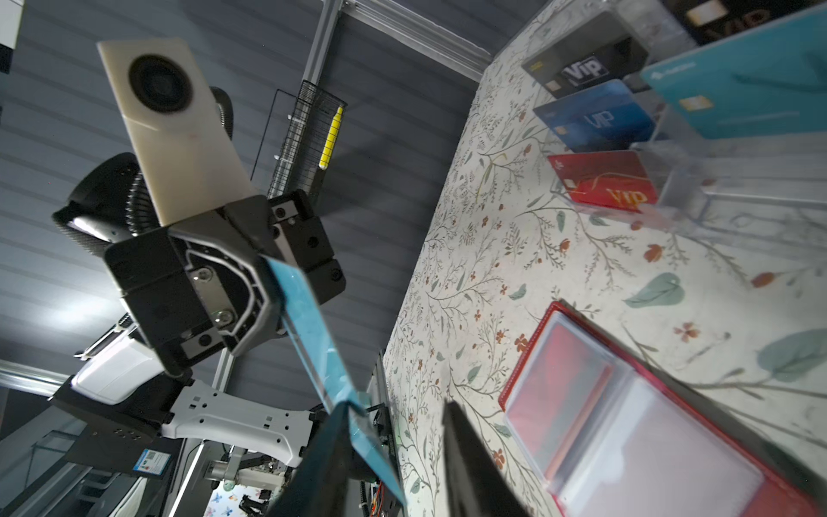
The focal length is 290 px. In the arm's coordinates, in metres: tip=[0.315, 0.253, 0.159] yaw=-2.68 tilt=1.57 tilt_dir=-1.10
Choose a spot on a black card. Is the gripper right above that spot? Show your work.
Black card: pixel (710, 20)
Going straight down, the gripper lands at: (705, 511)
Error right in the image ≈ 0.159 m
Error up in the image ≈ 0.088 m
Image right, in the arm's axes = (cos(yaw), sin(yaw)) = (cos(-2.68), sin(-2.68)) = (-0.895, -0.445)
Image up, in the arm's axes = (-sin(yaw), cos(yaw)) = (0.445, -0.895)
Move = error right × image right + error up × image up = 0.159 × (-0.895, -0.445) + 0.088 × (0.445, -0.895) = (-0.103, -0.150) m
Target = tip + move = (0.315, 0.253) + (-0.103, -0.150) = (0.212, 0.103) m
Length of the move = √((-0.103)² + (-0.150)²) = 0.182 m
Lined up (within 0.02 m)? 0.182 ≥ 0.02, so no
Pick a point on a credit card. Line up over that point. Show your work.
Credit card: pixel (739, 101)
Going straight down, the gripper lands at: (705, 511)
Error right in the image ≈ 0.138 m
Error up in the image ≈ 0.073 m
Image right, in the arm's axes = (cos(yaw), sin(yaw)) = (cos(-2.68), sin(-2.68)) = (-0.895, -0.445)
Image up, in the arm's axes = (-sin(yaw), cos(yaw)) = (0.445, -0.895)
Move = error right × image right + error up × image up = 0.138 × (-0.895, -0.445) + 0.073 × (0.445, -0.895) = (-0.091, -0.127) m
Target = tip + move = (0.315, 0.253) + (-0.091, -0.127) = (0.224, 0.126) m
Length of the move = √((-0.091)² + (-0.127)²) = 0.156 m
Lined up already (within 0.02 m)? 0.156 ≥ 0.02, so no
